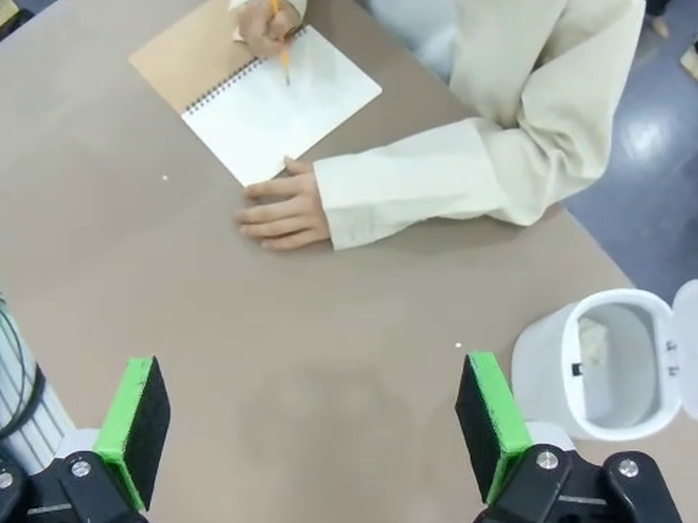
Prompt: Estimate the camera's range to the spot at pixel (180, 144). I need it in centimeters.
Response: 59.5 centimeters

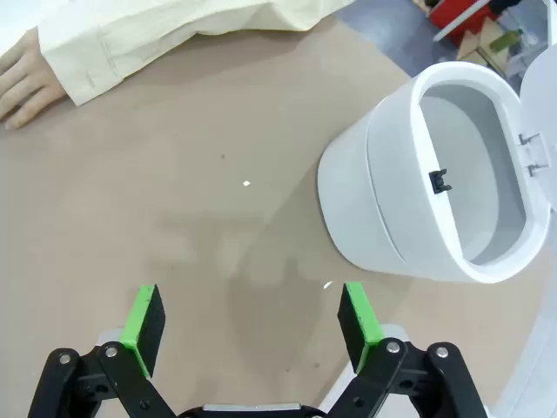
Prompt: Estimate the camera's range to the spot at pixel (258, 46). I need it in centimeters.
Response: 26.9 centimeters

